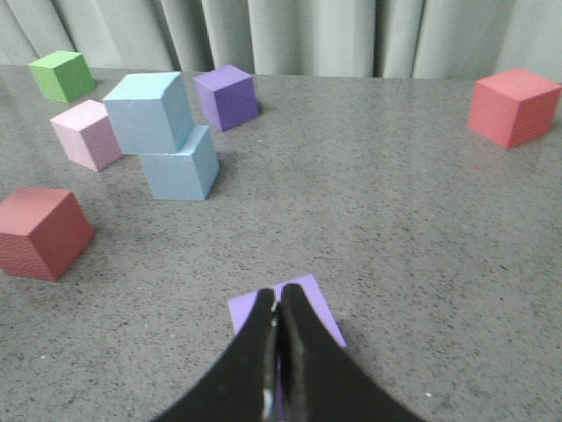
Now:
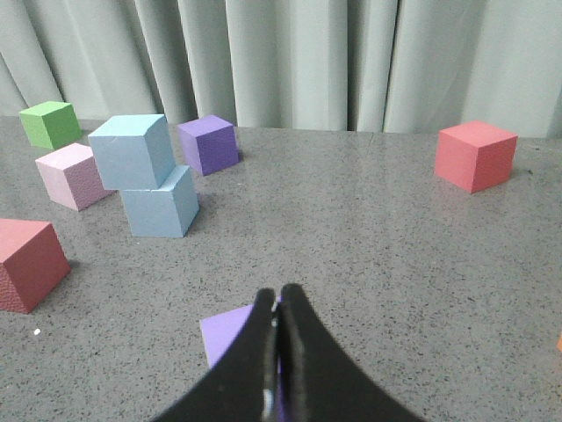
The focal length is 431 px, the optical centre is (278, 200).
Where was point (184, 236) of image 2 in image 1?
[206, 198]
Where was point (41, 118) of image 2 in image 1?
[53, 70]
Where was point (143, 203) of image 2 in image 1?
[163, 167]
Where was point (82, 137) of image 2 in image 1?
[96, 89]
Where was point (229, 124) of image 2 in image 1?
[248, 75]
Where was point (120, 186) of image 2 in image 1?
[139, 151]
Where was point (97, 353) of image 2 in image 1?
[126, 323]
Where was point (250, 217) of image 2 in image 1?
[272, 178]
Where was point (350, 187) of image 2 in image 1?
[376, 143]
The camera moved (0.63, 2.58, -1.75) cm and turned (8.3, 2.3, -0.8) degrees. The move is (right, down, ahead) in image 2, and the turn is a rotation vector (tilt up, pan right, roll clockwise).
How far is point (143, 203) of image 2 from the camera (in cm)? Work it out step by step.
Same point in image 1: (163, 167)
Lens distortion: small
With the camera's turn undone = (163, 167) rotated by (-8.3, -2.3, 0.8) degrees = (144, 228)
Parallax in y = 228 - 203 = 25 px
Pixels from centre = 228 - 200 = 28 px
Depth = (focal length * move down - pixels from centre * move ahead) / parallax = (431 * 2.58 - 28 * (-1.75)) / 25 = (1111.98 - (-49)) / 25 = 1160.98 / 25 = 46.4 cm
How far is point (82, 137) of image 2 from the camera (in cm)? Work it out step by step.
Same point in image 1: (96, 89)
Lens distortion: small
With the camera's turn undone = (96, 89) rotated by (-8.3, -2.3, 0.8) degrees = (82, 150)
Parallax in y = 150 - 137 = 13 px
Pixels from centre = 150 - 200 = -50 px
Depth = (focal length * move down - pixels from centre * move ahead) / parallax = (431 * 2.58 - (-50) * (-1.75)) / 13 = (1111.98 - 87.5) / 13 = 1024.48 / 13 = 78.8 cm
